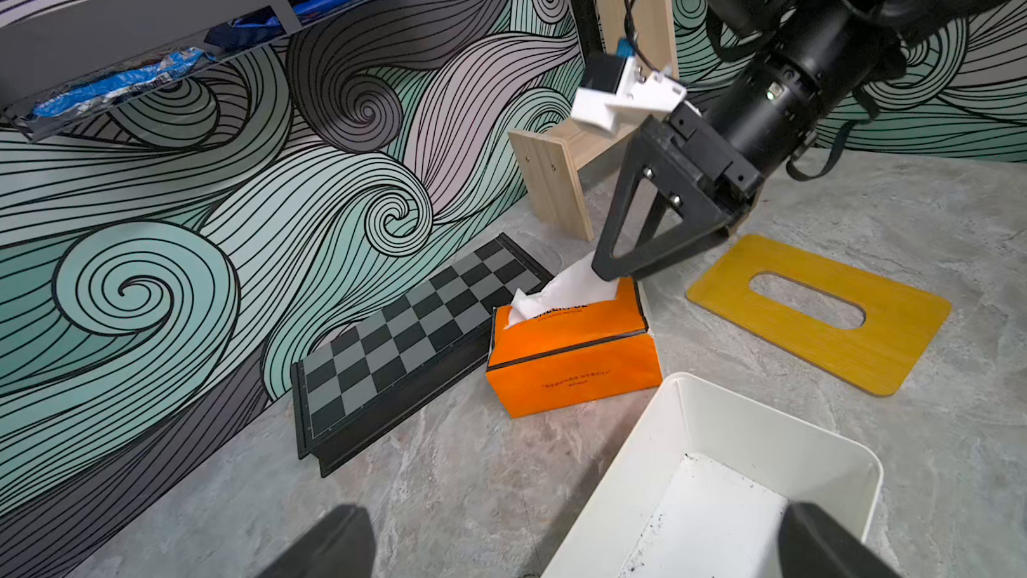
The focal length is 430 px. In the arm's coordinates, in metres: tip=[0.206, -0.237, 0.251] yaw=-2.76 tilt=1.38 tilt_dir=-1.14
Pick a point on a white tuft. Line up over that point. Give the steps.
White tuft: pixel (566, 290)
Spot straight below the gripper: below the image
Error right in the image ≈ -0.051 m
Error up in the image ≈ 0.281 m
Image right, in the arm's axes = (cos(yaw), sin(yaw)) = (cos(-2.76), sin(-2.76)) = (-0.928, -0.372)
Image up, in the arm's axes = (-sin(yaw), cos(yaw)) = (0.372, -0.928)
Move = error right · image right + error up · image up = -0.051 · (-0.928, -0.372) + 0.281 · (0.372, -0.928) = (0.152, -0.242) m
New position = tip + move = (0.206, -0.237) + (0.152, -0.242) = (0.358, -0.479) m
Distance to move = √(0.152² + (-0.242)²) = 0.286 m
Lined up before the move (within 0.02 m)? 0.286 ≥ 0.02, so no
